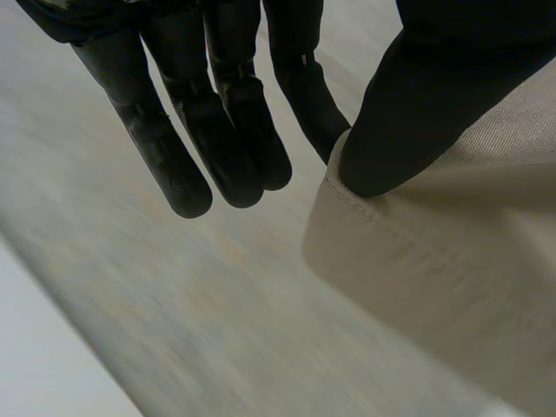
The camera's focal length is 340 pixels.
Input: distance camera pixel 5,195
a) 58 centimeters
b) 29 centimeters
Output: a) 58 centimeters
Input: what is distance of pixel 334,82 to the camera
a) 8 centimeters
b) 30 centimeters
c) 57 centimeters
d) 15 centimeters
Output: c) 57 centimeters
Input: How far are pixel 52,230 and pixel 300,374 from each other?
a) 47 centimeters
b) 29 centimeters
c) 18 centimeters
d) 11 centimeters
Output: a) 47 centimeters
